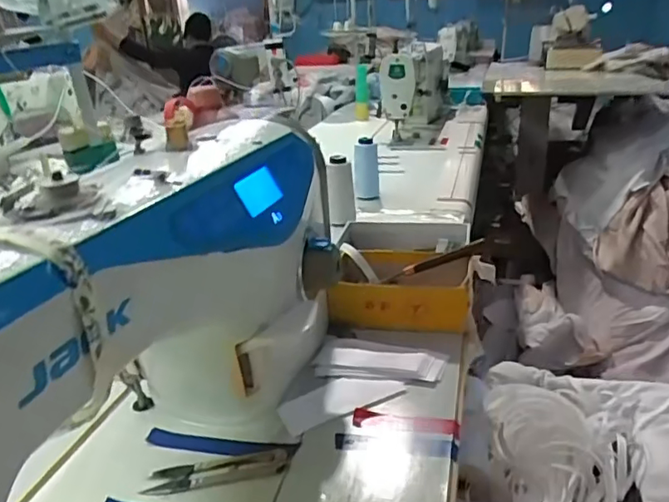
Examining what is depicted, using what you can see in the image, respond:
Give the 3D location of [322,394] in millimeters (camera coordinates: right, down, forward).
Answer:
(-11, 127, 500)

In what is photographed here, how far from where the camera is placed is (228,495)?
1.322ft

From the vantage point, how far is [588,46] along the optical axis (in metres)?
2.327

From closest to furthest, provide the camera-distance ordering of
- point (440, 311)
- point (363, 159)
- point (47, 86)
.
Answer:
1. point (440, 311)
2. point (363, 159)
3. point (47, 86)

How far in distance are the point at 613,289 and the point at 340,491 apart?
134.0 centimetres

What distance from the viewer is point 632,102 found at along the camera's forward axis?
179.7cm

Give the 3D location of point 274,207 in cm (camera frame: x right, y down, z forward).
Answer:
(-4.4, -3.2, 42.1)

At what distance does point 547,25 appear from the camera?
2.578 meters

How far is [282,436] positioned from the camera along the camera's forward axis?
1.513 ft

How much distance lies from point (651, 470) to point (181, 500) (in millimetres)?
551

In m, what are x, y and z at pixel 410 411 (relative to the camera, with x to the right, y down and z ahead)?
(0.063, 0.134, 0.467)

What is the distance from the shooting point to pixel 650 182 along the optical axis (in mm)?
1517

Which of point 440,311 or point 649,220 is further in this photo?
point 649,220

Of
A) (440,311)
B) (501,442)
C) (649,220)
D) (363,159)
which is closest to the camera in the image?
(440,311)

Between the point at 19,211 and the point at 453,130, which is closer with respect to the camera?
the point at 19,211

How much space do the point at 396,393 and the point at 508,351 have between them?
1.274 m

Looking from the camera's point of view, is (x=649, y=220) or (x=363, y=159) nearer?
(x=363, y=159)

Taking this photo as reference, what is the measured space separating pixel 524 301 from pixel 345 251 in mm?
1159

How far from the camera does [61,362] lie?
0.858 feet

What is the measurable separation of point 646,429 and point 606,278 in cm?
89.3

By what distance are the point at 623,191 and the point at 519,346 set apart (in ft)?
1.710

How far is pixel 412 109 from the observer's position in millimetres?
1524

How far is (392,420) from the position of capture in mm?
453
